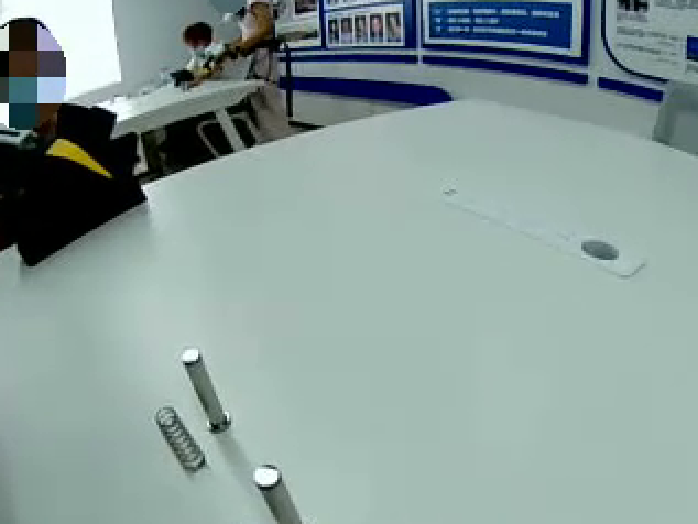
Input: Estimate depth: the surface at (133, 159). Measure in feet.
Output: 2.2
Input: Give me the depth of the surface at (617, 51). Measure in feet.
Output: 5.7
Input: Compute the depth of the surface at (404, 45) in camera coordinates. Measure in feet.
Output: 9.6
